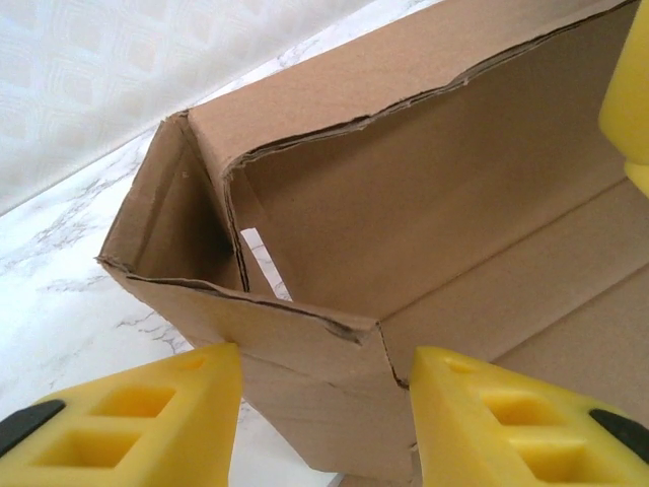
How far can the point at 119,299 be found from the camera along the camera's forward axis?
0.273 m

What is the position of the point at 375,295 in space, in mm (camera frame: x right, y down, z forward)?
(30, 31, 230)

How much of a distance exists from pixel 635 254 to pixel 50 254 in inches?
15.98

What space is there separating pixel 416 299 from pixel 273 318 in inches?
6.78

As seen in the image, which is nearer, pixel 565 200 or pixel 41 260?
pixel 565 200

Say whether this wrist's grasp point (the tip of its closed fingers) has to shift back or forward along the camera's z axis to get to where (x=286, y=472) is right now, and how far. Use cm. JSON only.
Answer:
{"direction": "forward", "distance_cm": 9.9}

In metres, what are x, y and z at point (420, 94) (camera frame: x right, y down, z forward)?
(0.023, -0.035, 0.095)

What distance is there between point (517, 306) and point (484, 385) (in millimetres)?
171

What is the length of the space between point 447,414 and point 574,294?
0.194 m

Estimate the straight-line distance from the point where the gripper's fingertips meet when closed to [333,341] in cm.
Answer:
2.0

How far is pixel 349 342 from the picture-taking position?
77 mm

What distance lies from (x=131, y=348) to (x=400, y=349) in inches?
6.56

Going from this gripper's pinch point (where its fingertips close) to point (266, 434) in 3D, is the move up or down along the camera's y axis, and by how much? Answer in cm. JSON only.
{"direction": "down", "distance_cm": 7.1}

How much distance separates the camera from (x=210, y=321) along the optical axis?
85 millimetres

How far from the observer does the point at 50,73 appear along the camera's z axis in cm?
33.4

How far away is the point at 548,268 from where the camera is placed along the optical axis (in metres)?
0.232

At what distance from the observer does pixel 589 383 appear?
194 mm

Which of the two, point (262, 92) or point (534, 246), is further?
point (534, 246)

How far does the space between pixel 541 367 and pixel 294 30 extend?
415 mm

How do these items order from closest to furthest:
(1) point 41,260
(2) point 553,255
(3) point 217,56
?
1. (2) point 553,255
2. (1) point 41,260
3. (3) point 217,56

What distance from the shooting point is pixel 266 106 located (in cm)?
10.4

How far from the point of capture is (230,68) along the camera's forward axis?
0.427 m

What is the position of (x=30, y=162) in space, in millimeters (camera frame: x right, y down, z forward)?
(-273, -74, 367)

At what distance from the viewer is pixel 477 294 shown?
0.755 ft

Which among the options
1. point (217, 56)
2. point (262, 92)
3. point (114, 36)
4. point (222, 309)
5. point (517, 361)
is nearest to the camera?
point (222, 309)

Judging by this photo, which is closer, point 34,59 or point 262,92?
point 262,92

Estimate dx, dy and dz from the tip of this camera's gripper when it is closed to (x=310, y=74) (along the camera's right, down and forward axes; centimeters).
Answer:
(-0.4, -7.7, 1.6)
